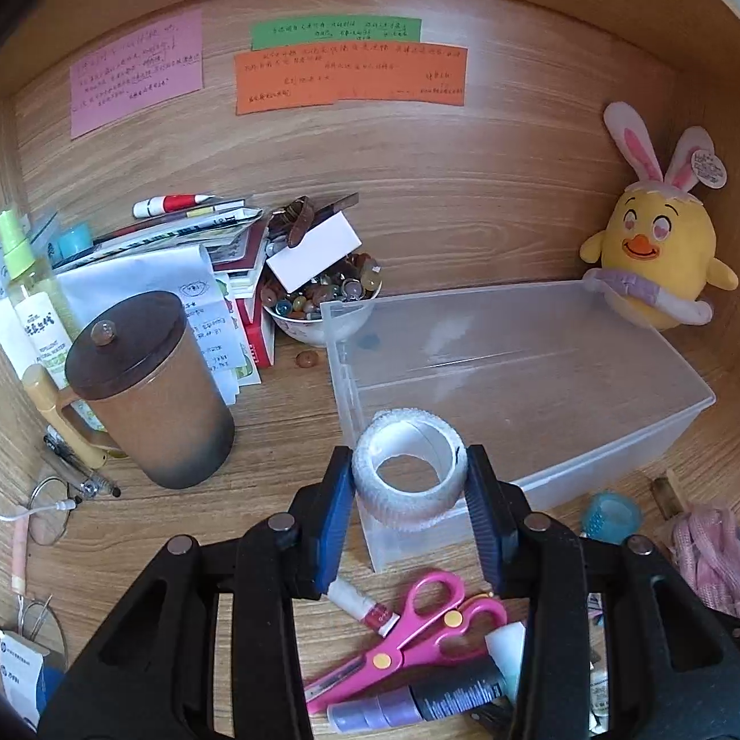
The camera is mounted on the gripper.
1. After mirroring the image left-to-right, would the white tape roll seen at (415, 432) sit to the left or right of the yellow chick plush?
right
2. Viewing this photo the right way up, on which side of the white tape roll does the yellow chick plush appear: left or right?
right
